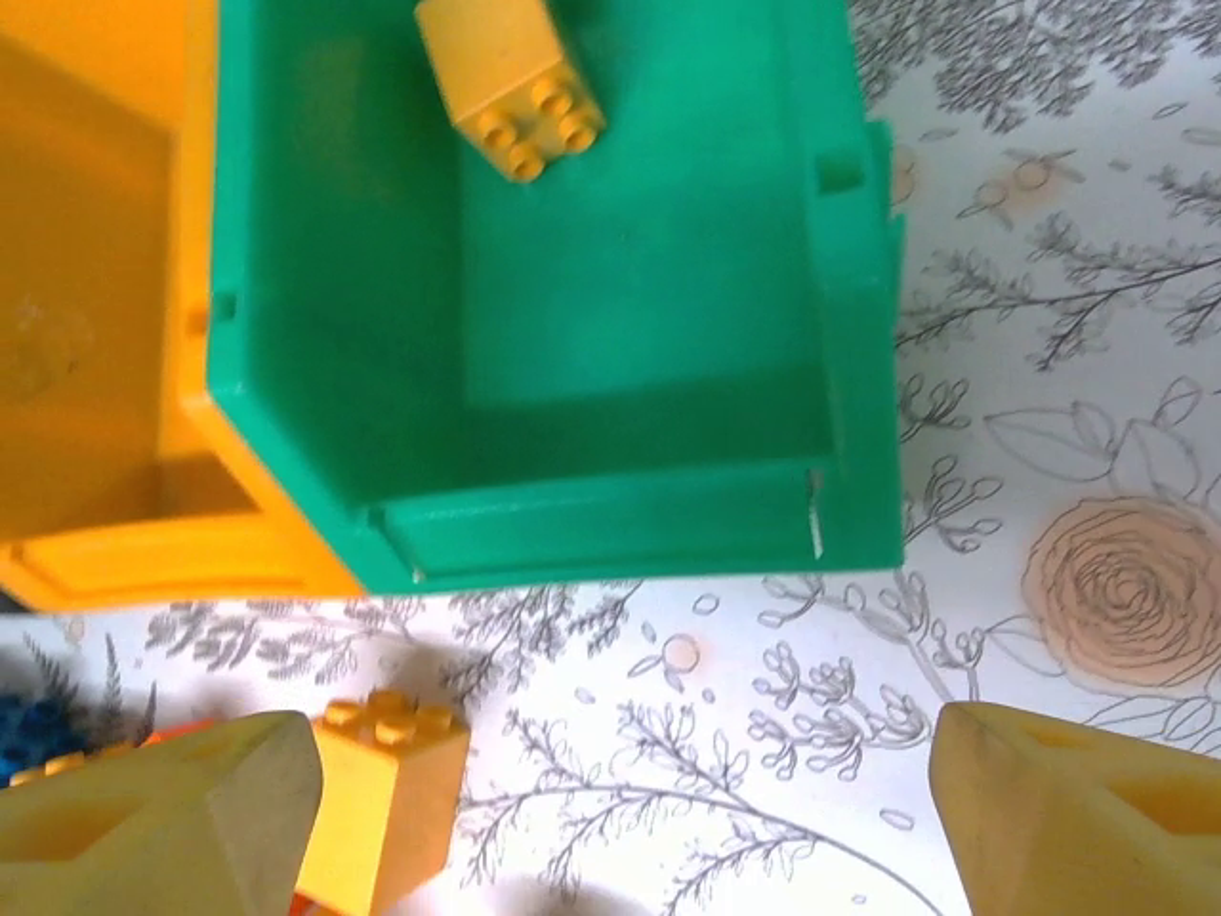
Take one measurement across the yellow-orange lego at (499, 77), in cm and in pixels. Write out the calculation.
Physical span ≈ 3.2 cm
Edges: (446, 106), (561, 46)
Apparent span = √((561 - 446)² + (106 - 46)²) = 130 px
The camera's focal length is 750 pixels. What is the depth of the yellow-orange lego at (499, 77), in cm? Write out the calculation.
Depth = focal length × physical span / apparent span = 750 × 3.2 / 130 = 18.5 cm
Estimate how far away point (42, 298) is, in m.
0.219
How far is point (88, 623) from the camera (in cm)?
25.8
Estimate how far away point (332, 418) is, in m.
0.156
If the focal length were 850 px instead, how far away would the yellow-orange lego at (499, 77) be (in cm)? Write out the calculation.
Depth = focal length × physical span / apparent span = 850 × 3.2 / 130 = 20.9 cm
